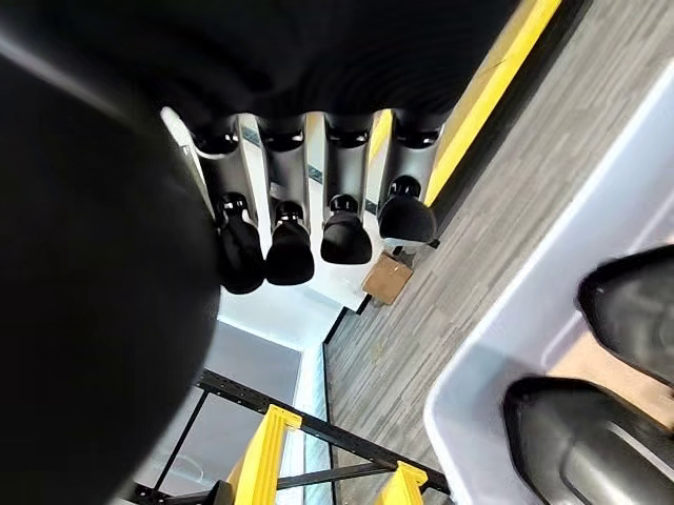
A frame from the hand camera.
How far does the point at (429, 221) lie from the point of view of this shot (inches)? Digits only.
4.6
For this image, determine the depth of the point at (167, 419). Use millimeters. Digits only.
74
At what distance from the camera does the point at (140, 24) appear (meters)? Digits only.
0.047
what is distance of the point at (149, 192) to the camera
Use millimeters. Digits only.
65
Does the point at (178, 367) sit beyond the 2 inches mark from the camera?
yes
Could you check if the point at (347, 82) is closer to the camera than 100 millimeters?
yes
